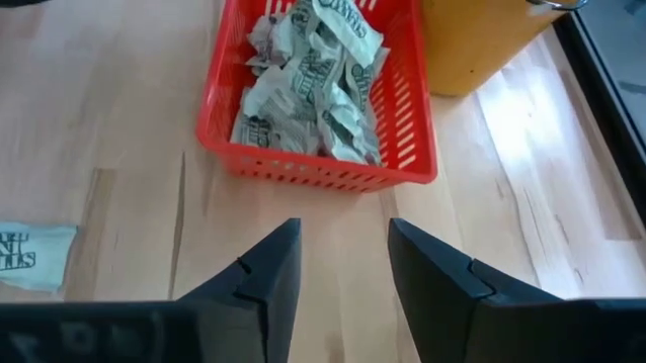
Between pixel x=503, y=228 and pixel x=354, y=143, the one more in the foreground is pixel x=354, y=143.
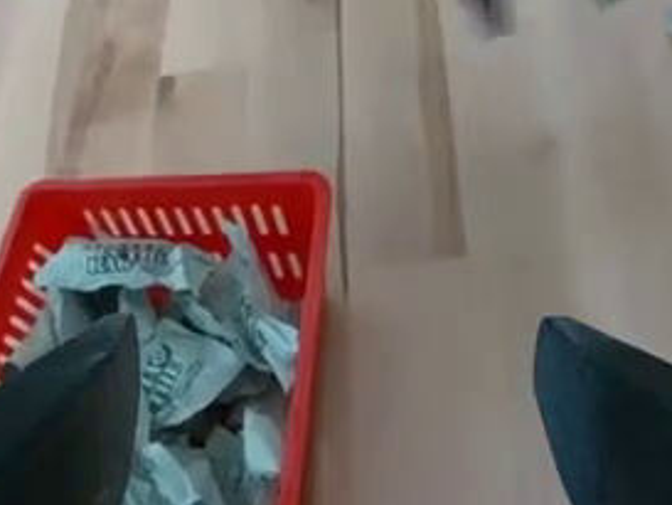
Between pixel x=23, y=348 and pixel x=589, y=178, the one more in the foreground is pixel x=23, y=348.
